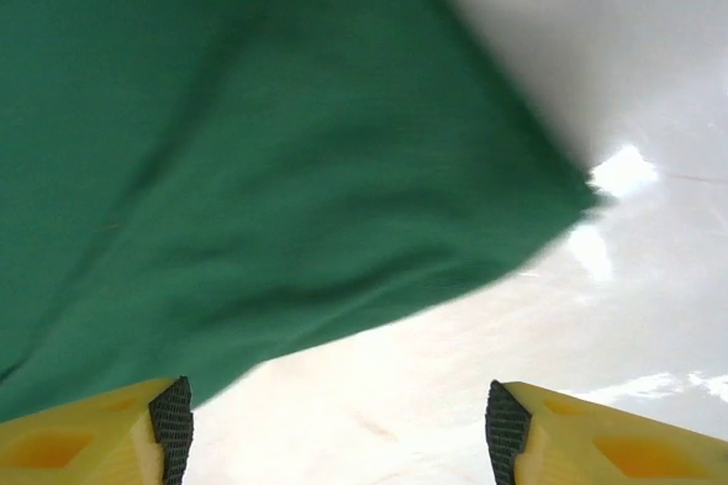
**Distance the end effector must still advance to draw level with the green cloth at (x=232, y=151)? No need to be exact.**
8 centimeters

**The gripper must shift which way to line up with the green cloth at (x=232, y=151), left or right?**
Left

